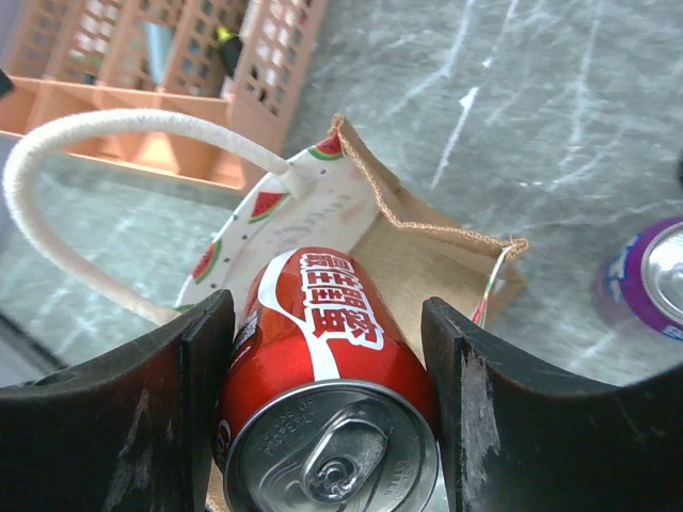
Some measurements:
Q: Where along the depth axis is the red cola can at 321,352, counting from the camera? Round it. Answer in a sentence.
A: Seen from the camera, the red cola can at 321,352 lies at a depth of 4 in.
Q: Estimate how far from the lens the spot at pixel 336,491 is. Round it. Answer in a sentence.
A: In this image, the depth of the spot at pixel 336,491 is roughly 4 in.
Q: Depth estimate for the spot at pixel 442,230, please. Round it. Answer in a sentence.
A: Seen from the camera, the spot at pixel 442,230 lies at a depth of 8 in.
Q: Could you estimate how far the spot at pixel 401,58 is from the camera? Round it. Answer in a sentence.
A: The distance between the camera and the spot at pixel 401,58 comes out to 16 in.
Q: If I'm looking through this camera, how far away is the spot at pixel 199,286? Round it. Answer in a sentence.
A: The depth of the spot at pixel 199,286 is 10 in.
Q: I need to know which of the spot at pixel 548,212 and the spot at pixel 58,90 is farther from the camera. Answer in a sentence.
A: Between the spot at pixel 548,212 and the spot at pixel 58,90, the more distant from the lens is the spot at pixel 58,90.
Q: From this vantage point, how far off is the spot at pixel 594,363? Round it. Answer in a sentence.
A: Seen from the camera, the spot at pixel 594,363 lies at a depth of 12 in.
